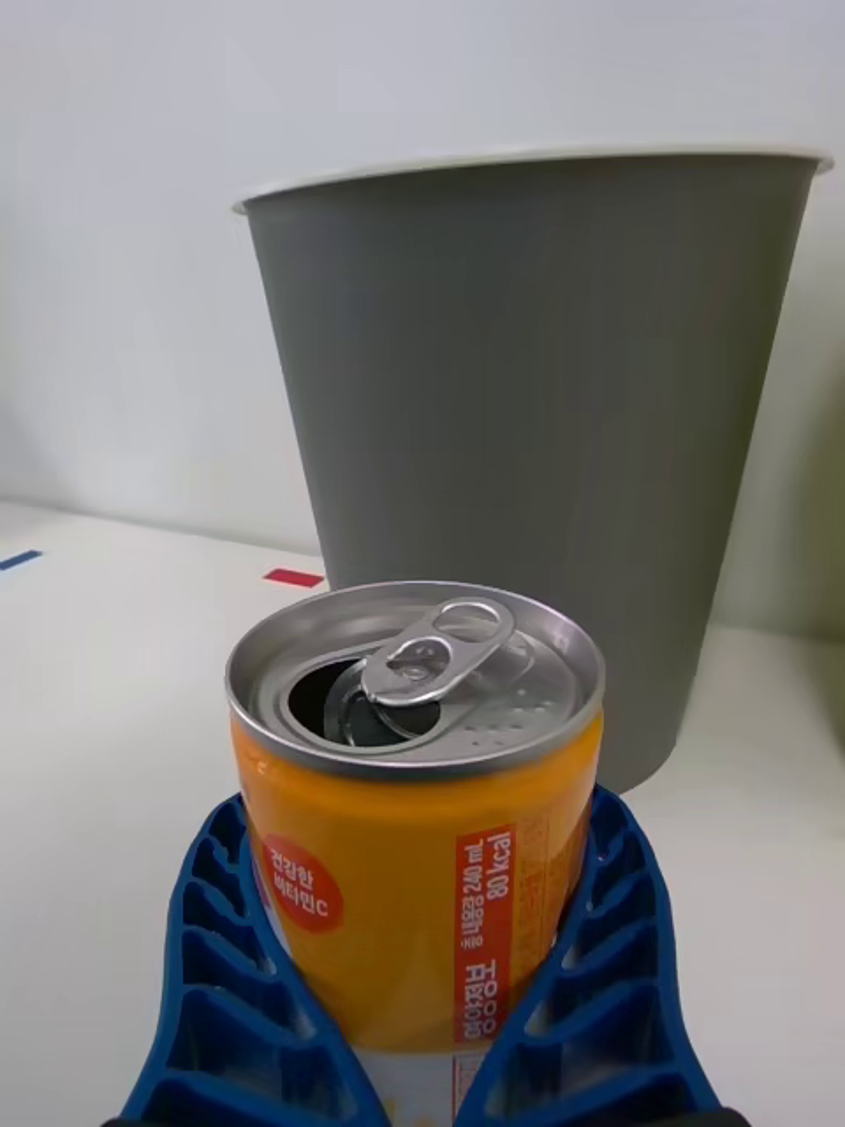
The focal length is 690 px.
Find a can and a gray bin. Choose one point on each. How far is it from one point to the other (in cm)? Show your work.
Can: pixel (418, 812), depth: about 9.0 cm
Gray bin: pixel (585, 390), depth: about 19.3 cm
Offset across the image: about 9.4 cm
Depth offset = 19.3 - 9.0 = 10.3 cm
Total distance = sqrt(offset across the image^2 + depth offset^2) = sqrt(9.4^2 + 10.3^2) = 13.9 cm
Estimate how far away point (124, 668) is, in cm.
39.8
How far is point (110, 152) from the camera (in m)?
0.472
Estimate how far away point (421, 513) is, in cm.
22.3
